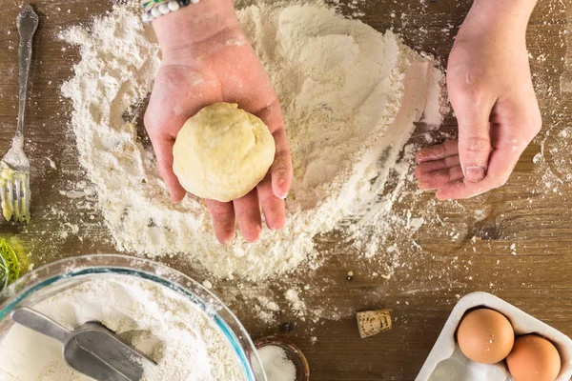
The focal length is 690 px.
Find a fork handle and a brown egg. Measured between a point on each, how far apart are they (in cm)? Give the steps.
Fork handle: pixel (25, 57), depth ≈ 61.2 cm
Brown egg: pixel (485, 336), depth ≈ 55.9 cm
Difference in the image plane ≈ 45.9 cm
Depth difference = 61.2 - 55.9 = 5.3 cm
Total distance = √(difference in the image plane² + depth difference²) = √(45.9² + 5.3²) = 46.2 cm
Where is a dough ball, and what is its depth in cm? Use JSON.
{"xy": [222, 152], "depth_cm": 53.4}
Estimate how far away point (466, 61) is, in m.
0.567
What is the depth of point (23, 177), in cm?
61.4
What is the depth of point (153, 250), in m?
0.611
